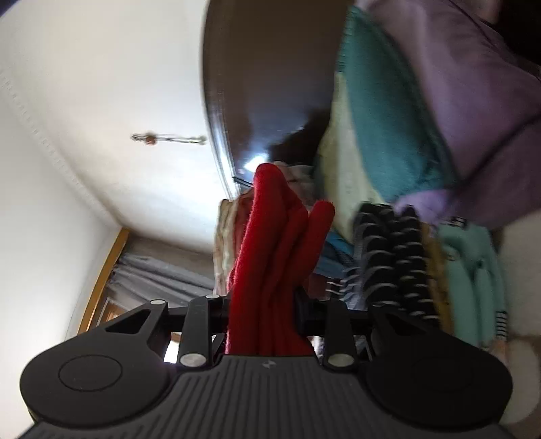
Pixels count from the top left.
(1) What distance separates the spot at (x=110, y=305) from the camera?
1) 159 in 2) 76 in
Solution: 2
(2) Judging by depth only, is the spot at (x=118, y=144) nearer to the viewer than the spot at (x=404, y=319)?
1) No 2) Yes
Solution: 1
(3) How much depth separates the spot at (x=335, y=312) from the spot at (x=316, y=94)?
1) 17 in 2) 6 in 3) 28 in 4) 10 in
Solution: 1
